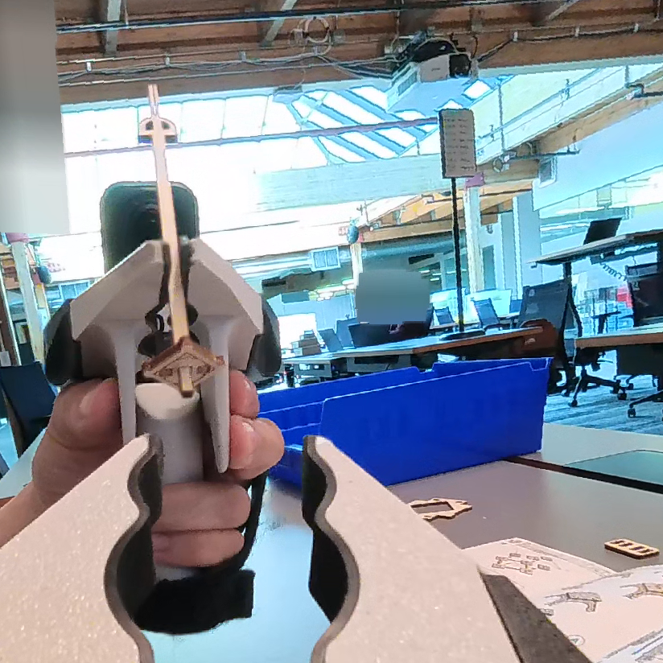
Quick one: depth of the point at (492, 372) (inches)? Roughly 28.5 in
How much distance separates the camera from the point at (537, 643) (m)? Roughly 0.079 m
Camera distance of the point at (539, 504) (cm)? Roughly 55.2 cm
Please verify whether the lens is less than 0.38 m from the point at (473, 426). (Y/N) N
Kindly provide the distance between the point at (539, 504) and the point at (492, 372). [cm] Roughly 19.7 cm
